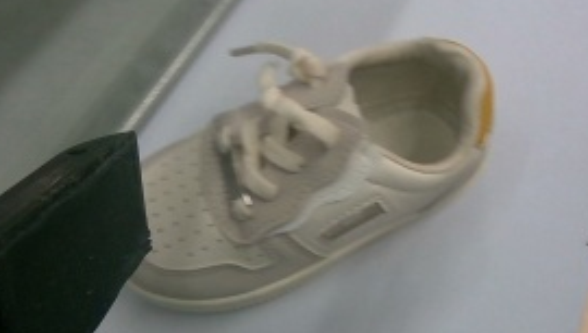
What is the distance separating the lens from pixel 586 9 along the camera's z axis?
25.3 centimetres

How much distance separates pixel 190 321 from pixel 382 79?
12.7 cm

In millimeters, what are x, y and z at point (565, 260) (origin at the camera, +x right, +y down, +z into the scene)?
(119, 41, 201)

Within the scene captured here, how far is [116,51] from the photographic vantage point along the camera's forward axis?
0.26 m

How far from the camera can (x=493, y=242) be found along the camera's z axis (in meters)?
0.21

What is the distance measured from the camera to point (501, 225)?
20.9 cm

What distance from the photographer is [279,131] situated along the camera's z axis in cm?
16.1

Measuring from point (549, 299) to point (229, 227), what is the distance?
13.8 cm

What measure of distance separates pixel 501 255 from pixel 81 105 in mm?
213

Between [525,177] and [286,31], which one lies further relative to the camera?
[286,31]

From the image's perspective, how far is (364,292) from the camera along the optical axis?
201 millimetres

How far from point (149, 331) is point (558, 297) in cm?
17.1

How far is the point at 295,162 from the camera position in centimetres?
16.0

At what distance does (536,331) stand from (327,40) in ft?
0.56

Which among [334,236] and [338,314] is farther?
[338,314]

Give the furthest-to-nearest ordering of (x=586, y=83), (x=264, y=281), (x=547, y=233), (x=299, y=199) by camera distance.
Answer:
(x=586, y=83) → (x=547, y=233) → (x=264, y=281) → (x=299, y=199)

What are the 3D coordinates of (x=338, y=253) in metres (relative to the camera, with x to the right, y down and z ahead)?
(0.018, 0.034, 0.186)

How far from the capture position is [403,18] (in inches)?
10.10

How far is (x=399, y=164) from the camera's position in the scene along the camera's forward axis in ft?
0.53

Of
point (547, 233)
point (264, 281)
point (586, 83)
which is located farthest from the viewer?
point (586, 83)

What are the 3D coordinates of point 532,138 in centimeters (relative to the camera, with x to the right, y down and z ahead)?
(11.7, -1.4, 22.4)

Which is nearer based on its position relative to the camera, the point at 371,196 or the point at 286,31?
the point at 371,196
